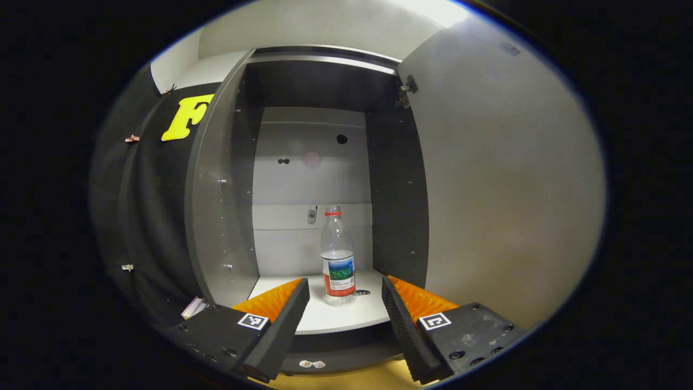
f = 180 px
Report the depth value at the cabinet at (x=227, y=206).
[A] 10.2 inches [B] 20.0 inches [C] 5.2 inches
[A]
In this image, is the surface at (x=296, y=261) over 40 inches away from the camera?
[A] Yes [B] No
[B]
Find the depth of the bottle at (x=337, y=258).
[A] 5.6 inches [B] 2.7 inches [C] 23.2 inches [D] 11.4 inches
[D]
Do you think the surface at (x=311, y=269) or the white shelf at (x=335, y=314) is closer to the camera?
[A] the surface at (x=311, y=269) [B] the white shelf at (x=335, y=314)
[B]
